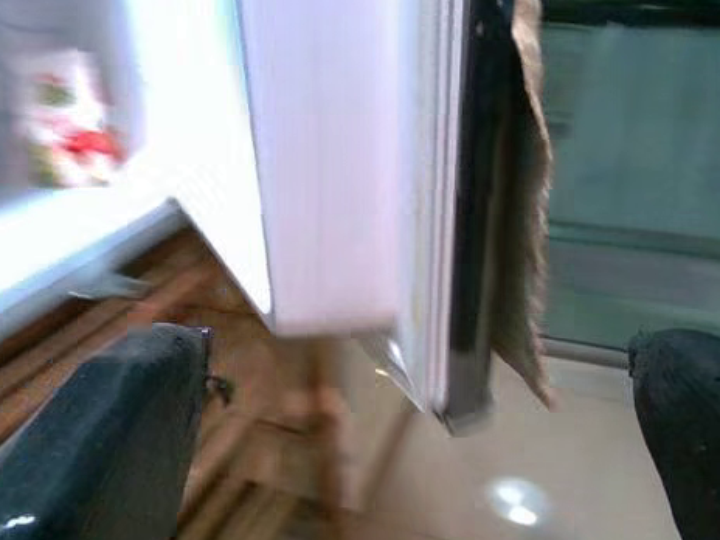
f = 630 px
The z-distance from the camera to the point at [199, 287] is 490 millimetres.
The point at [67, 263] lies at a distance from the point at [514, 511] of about 837 millimetres.
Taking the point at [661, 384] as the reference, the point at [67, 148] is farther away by 455 millimetres.
